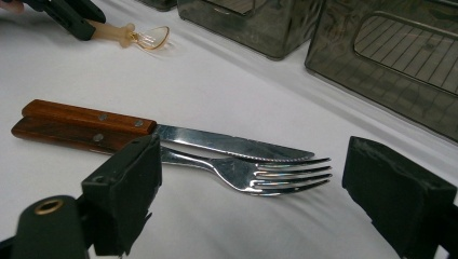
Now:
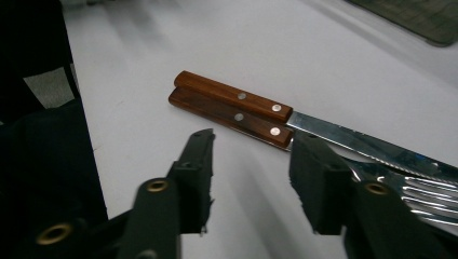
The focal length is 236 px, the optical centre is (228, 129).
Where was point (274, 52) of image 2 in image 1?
[142, 74]
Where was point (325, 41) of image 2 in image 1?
[189, 62]
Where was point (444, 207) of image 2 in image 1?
[284, 181]
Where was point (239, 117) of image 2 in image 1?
[98, 137]
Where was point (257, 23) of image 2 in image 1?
[126, 50]
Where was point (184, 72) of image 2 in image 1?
[35, 101]
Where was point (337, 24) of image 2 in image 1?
[199, 47]
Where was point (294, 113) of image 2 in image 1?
[158, 126]
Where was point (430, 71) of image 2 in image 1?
[271, 78]
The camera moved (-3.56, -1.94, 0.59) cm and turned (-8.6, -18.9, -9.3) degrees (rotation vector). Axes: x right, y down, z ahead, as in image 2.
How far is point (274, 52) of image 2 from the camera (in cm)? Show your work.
Match in image 1: (142, 74)
Lens distortion: small
Without the rotation = (142, 74) rotated by (8.6, 18.9, 9.3) degrees = (234, 32)
Shift in x = 234 - 274 = -40 px
Pixels from centre = 234 - 228 = 6 px
Depth = (focal length · move right - pixels from centre · move ahead) / shift = (236 · (-3.56) - 6 · 0.59) / (-40) = (-840.16 - 3.54) / (-40) = -843.7 / (-40) = 21.1 cm
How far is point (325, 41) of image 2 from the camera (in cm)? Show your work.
Match in image 1: (189, 62)
Lens distortion: small
Without the rotation = (189, 62) rotated by (8.6, 18.9, 9.3) degrees = (283, 21)
Shift in x = 283 - 325 = -42 px
Pixels from centre = 283 - 228 = 55 px
Depth = (focal length · move right - pixels from centre · move ahead) / shift = (236 · (-3.56) - 55 · 0.59) / (-42) = (-840.16 - 32.45) / (-42) = -872.61 / (-42) = 20.8 cm
